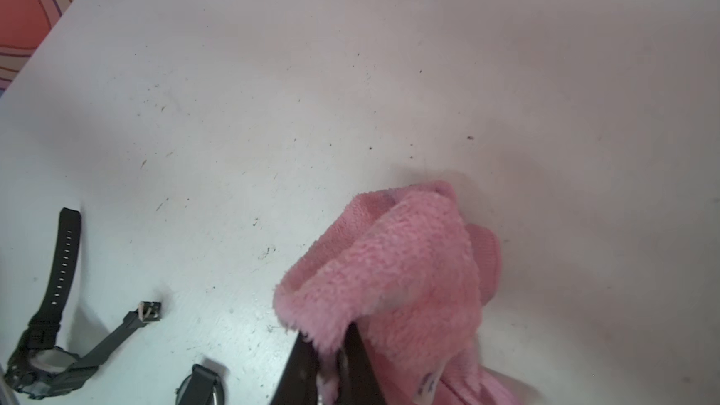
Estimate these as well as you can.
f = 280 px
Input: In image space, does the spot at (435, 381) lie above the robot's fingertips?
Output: no
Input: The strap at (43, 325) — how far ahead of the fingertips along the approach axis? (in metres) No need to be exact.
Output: 0.10 m
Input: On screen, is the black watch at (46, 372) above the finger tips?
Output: no
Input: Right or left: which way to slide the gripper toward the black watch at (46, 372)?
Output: left
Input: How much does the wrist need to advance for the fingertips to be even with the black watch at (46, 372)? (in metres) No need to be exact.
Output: 0.07 m
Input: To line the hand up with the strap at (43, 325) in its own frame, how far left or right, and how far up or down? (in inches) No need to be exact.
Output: 10 in to the left, then 6 in down
